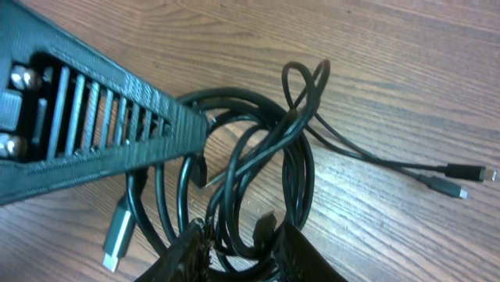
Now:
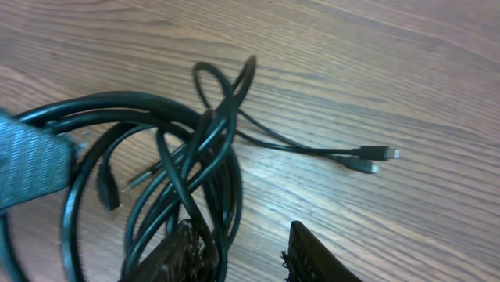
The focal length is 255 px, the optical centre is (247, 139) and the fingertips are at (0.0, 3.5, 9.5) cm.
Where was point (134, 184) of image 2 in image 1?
[214, 181]
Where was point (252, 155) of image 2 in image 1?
[324, 161]
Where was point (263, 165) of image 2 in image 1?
[334, 171]
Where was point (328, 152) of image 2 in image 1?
[406, 166]
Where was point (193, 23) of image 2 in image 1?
[272, 34]
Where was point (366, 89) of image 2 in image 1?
[453, 101]
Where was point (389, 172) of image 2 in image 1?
[477, 192]
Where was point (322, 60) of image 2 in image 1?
[402, 70]
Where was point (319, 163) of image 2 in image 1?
[394, 175]
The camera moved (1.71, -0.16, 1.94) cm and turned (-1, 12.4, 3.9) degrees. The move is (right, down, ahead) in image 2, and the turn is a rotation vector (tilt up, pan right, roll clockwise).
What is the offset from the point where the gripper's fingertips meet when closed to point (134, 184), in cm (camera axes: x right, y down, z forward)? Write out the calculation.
Match in image 1: (214, 181)
Lens distortion: small
Corrected for the turn = (214, 181) rotated by (1, -12.4, -3.9) degrees = (159, 183)
Parallax in x = 159 - 134 = 25 px
Pixels from centre = 159 - 247 = -88 px
Depth = (focal length · move right - pixels from centre · move ahead) / parallax = (255 · 1.71 - (-88) · 1.94) / 25 = (436.05 - (-170.72)) / 25 = 606.77 / 25 = 24.3 cm
Right of the camera = (x - centre x) · depth / focal length = (134 - 247) · 24.3 / 255 = -10.8 cm
Down from the camera = (y - centre y) · depth / focal length = (184 - 139) · 24.3 / 255 = 4.3 cm
Offset = (right, down, depth) - fingertips = (-10.8, 4.3, 24.3) - (0.0, 3.5, 9.5) = (-10.8, 0.8, 14.8) cm
Between the fingers? no
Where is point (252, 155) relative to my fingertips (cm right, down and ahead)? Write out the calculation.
Match in image 1: (324, 161)
Lens distortion: small
Corrected for the turn = (324, 161) rotated by (1, -12.4, -3.9) degrees = (268, 152)
Parallax in x = 268 - 252 = 16 px
Pixels from centre = 268 - 247 = 21 px
Depth = (focal length · move right - pixels from centre · move ahead) / parallax = (255 · 1.71 - 21 · 1.94) / 16 = (436.05 - 40.74) / 16 = 395.31 / 16 = 24.7 cm
Right of the camera = (x - centre x) · depth / focal length = (252 - 247) · 24.7 / 255 = 0.5 cm
Down from the camera = (y - centre y) · depth / focal length = (155 - 139) · 24.7 / 255 = 1.5 cm
Offset = (right, down, depth) - fingertips = (0.5, 1.5, 24.7) - (0.0, 3.5, 9.5) = (0.5, -2.0, 15.2) cm
Between the fingers? no
